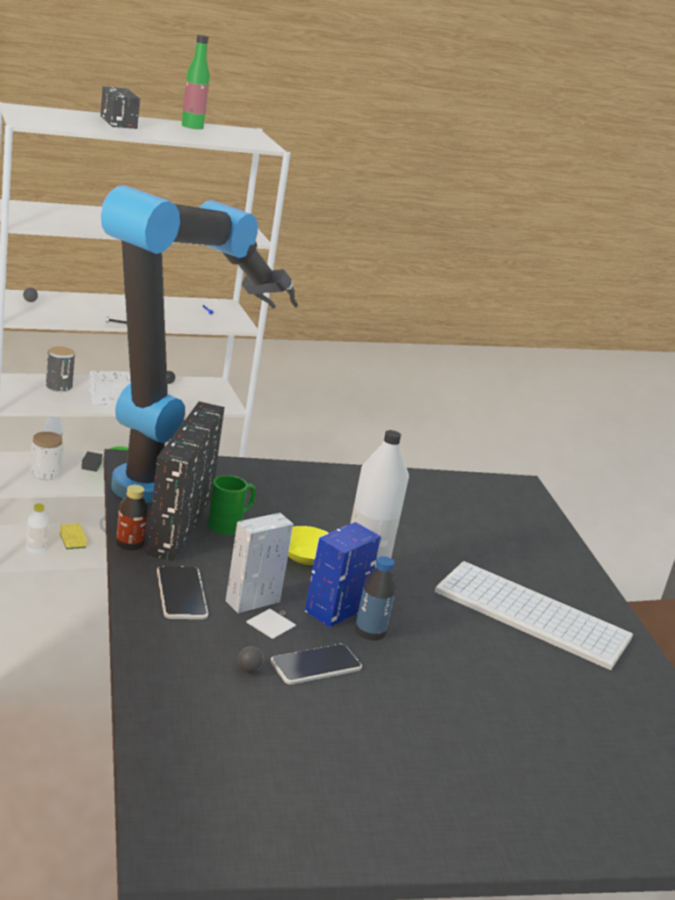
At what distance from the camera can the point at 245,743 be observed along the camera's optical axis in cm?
176.7

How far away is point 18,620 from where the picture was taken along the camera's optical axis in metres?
3.116

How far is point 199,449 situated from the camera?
2.186m

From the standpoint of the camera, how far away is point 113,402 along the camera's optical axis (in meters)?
3.222

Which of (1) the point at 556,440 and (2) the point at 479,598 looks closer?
(2) the point at 479,598

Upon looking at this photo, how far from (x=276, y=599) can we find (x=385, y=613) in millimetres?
207

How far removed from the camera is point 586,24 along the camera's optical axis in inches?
201.22

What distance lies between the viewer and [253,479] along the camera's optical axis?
253.4 cm

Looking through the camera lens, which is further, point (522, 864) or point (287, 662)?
point (287, 662)

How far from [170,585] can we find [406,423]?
271.0cm

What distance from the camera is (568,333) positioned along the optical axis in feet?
19.202

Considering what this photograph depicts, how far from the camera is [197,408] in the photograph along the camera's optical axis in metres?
2.315

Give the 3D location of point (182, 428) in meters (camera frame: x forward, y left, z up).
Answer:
(2.222, 0.295, 0.041)

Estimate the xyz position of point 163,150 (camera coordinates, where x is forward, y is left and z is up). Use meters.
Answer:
(4.749, 0.709, 1.216)

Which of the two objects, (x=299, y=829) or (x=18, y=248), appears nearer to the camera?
(x=299, y=829)

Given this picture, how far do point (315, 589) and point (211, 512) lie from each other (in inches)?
13.07

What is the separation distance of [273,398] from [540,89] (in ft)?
6.137
